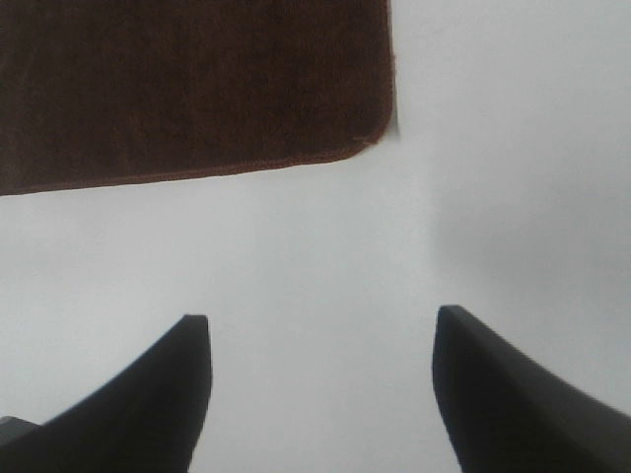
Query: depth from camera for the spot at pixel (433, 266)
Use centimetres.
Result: About 20.9 centimetres.
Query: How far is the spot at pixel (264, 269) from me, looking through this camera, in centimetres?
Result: About 25.1 centimetres.
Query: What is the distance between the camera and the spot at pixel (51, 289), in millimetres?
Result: About 337 millimetres.
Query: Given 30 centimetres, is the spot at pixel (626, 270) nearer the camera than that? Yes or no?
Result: Yes.
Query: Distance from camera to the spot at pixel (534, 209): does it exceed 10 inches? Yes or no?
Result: No.
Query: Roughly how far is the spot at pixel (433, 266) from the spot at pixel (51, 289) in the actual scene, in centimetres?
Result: About 26.3 centimetres.
